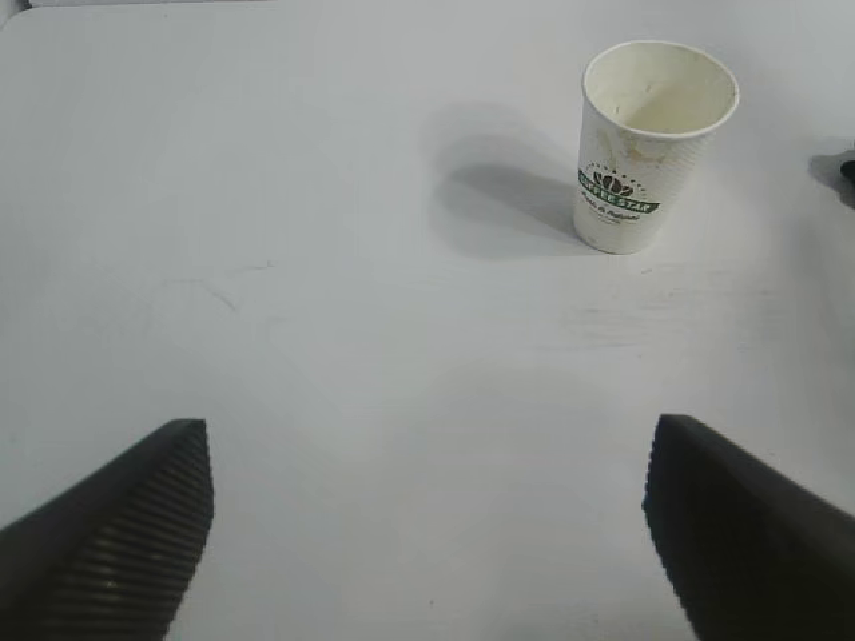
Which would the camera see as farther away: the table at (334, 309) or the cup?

table

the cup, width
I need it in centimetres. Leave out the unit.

7.8

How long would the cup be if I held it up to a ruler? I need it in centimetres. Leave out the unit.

12.6

